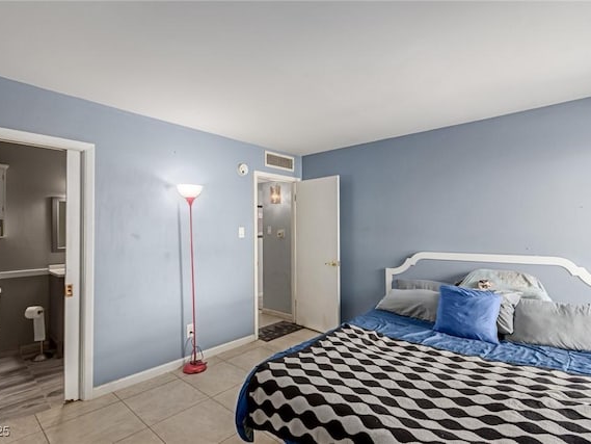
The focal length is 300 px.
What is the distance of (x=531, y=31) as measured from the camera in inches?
67.1

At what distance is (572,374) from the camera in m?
1.75

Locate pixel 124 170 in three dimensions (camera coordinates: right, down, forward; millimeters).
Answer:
(-1553, -469, 2664)

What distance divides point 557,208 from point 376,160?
1805 mm

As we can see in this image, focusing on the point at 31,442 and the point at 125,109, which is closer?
the point at 31,442

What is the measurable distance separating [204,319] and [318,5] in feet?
9.80

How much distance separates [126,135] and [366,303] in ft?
10.7

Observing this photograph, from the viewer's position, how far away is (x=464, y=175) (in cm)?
320

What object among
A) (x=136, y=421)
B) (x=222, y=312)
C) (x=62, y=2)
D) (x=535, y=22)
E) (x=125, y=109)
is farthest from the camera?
(x=222, y=312)

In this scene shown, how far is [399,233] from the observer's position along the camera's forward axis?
364 cm

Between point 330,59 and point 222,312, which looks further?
point 222,312

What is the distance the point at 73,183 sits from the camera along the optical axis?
2387 millimetres

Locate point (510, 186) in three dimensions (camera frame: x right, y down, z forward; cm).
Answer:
(203, -33, 295)

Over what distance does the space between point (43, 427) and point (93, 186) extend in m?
1.79

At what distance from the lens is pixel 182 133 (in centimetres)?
310

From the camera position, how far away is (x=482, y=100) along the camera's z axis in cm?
262

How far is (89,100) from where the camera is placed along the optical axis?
2.45 meters

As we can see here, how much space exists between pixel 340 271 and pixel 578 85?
285cm

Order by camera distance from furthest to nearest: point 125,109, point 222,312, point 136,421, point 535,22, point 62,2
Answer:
point 222,312 > point 125,109 > point 136,421 > point 535,22 > point 62,2

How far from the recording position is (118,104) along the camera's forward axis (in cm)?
253

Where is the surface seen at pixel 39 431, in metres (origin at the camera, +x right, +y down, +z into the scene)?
(-1.77, 1.44, 2.01)

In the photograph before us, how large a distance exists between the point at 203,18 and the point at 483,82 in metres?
2.02

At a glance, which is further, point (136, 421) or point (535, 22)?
point (136, 421)
